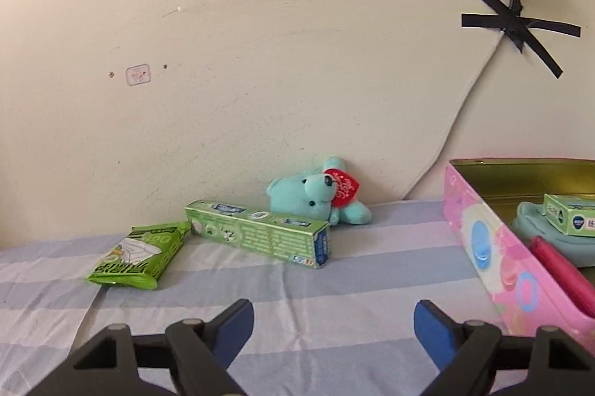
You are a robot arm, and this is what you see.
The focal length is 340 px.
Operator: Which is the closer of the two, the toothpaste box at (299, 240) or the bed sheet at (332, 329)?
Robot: Closer: the bed sheet
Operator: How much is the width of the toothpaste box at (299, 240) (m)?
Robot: 0.046 metres wide.
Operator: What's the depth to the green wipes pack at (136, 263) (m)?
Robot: Depth: 0.317 metres.
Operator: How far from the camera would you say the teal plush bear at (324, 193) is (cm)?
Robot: 37.6 centimetres or so.
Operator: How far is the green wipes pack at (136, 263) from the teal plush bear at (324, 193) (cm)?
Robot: Around 21.9 centimetres.
